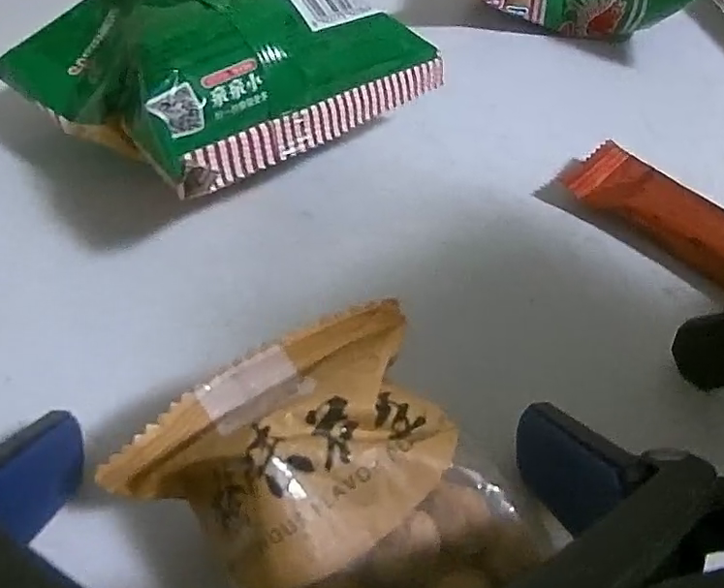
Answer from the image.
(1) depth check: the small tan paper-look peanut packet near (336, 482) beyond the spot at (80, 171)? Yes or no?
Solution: no
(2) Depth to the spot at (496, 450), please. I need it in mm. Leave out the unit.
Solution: 162
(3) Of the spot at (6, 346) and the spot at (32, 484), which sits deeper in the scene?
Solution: spot at (6, 346)
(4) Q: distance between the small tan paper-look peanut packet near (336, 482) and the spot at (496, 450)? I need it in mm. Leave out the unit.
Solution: 59
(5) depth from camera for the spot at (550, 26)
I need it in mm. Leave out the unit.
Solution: 318
